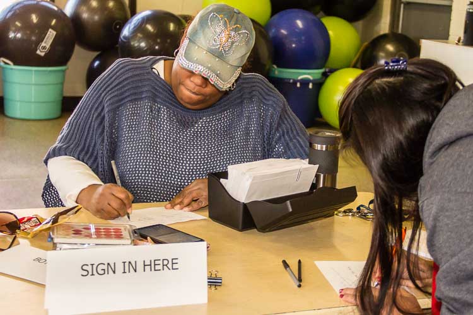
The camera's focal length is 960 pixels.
object width the baseball cap near (217, 45)	0.6 ft
the plastic tray with red squares near (92, 234) real-world length	0.5 ft
est. distance the black paper organizer tray near (274, 206) to the smartphone near (166, 234)	0.7 ft
more distant: the baseball cap near (217, 45) or the plastic tray with red squares near (92, 234)	the baseball cap
